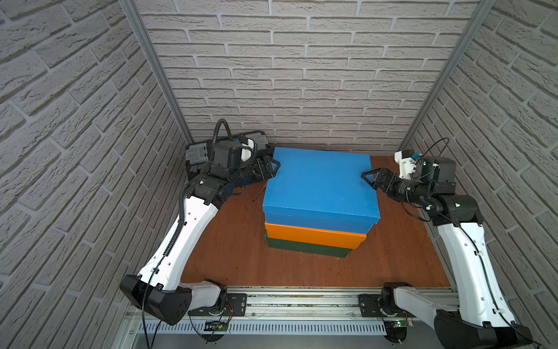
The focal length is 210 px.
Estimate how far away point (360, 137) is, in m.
1.176
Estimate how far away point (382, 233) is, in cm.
93.8
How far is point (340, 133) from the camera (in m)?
1.157
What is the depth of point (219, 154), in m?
0.498
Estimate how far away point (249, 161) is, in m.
0.571
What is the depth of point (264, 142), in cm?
105.1
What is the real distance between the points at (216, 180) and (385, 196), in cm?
48.1
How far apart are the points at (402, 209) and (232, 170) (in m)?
0.466
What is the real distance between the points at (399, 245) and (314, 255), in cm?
36.7
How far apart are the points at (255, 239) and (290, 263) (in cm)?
18.3
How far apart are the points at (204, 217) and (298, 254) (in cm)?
54.4
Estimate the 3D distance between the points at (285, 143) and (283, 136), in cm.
6.1
